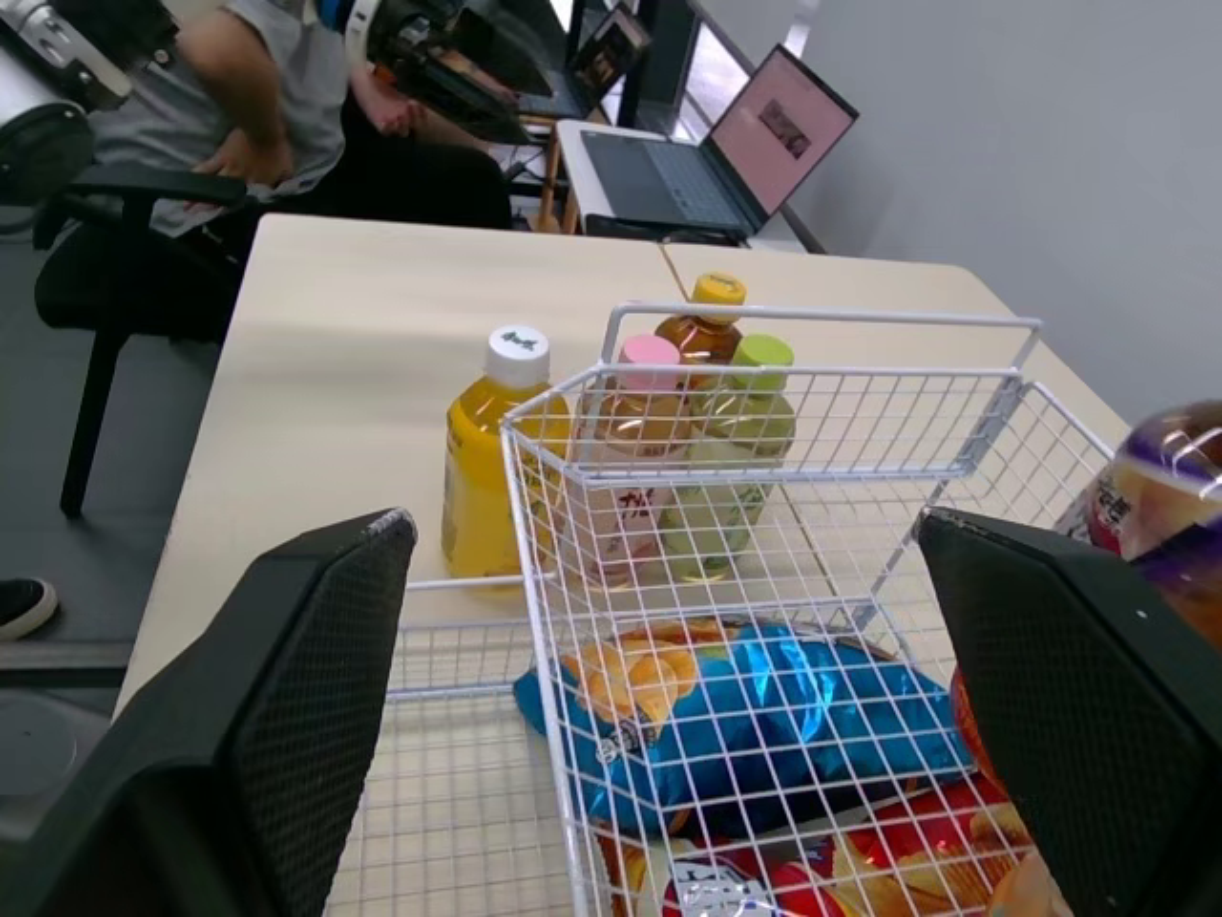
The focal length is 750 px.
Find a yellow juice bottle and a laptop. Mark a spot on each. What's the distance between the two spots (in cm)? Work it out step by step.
Yellow juice bottle: at (478, 516), depth: about 40.8 cm
Laptop: at (728, 182), depth: about 135.0 cm
Difference across the image: about 59.2 cm
Depth difference = 135.0 - 40.8 = 94.2 cm
Distance = sqrt(difference across the image^2 + depth difference^2) = sqrt(59.2^2 + 94.2^2) = 111.3 cm
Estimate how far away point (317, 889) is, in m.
0.071
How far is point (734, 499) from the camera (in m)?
0.421
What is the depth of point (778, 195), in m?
1.246
